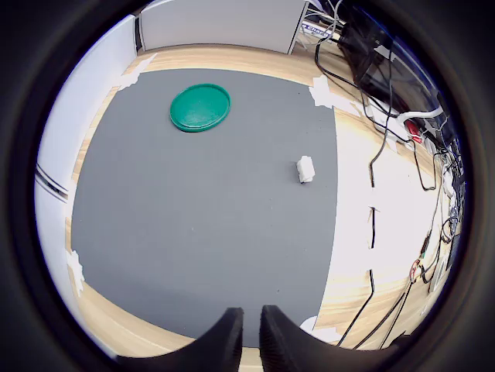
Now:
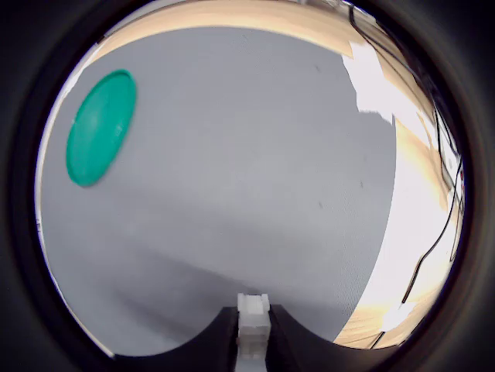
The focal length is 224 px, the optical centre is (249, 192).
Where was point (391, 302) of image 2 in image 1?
[362, 186]
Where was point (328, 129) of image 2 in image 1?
[305, 113]
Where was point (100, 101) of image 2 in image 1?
[200, 97]
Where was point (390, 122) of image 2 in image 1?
[331, 109]
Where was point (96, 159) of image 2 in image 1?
[210, 121]
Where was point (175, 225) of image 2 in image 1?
[259, 143]
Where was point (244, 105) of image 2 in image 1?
[276, 107]
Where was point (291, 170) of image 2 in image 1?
[295, 125]
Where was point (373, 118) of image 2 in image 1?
[322, 108]
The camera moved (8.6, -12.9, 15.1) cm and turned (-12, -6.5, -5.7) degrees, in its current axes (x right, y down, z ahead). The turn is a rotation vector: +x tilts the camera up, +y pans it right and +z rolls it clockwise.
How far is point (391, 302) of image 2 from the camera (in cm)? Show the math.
In image 1: (362, 186)
Lens distortion: too large to triangulate
Depth by eye ~ 9.6 cm
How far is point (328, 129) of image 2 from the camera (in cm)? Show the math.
In image 1: (305, 113)
Lens distortion: too large to triangulate
Depth by eye ~ 9.9 cm
